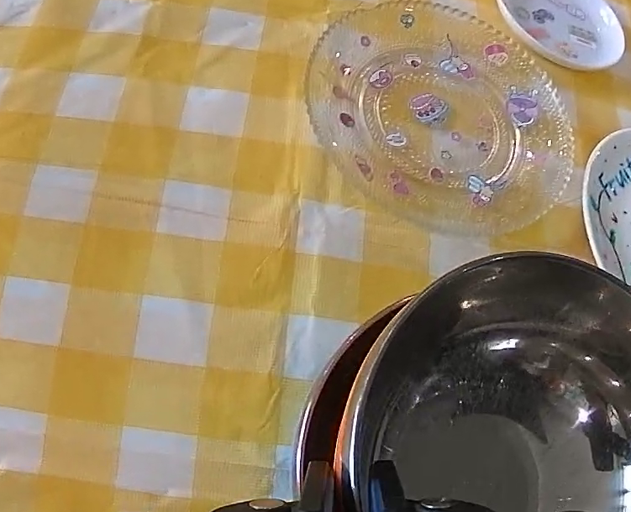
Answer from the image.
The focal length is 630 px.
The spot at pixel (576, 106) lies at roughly 0.355 m from the camera.
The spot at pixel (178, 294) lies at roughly 0.263 m from the camera.
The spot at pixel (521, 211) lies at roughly 0.314 m from the camera.
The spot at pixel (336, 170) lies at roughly 0.300 m from the camera.
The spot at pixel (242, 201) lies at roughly 0.285 m from the camera.
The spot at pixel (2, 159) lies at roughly 0.270 m from the camera.
